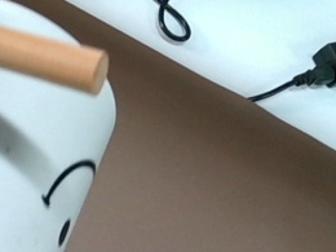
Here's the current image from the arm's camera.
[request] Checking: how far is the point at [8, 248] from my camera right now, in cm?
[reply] 13.1
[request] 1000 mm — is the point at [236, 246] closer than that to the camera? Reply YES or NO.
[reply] YES
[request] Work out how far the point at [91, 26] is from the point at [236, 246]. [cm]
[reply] 26.6
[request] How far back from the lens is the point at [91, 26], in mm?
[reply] 527
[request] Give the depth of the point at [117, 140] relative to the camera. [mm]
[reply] 481
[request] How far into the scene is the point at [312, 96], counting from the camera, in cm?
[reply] 61.8
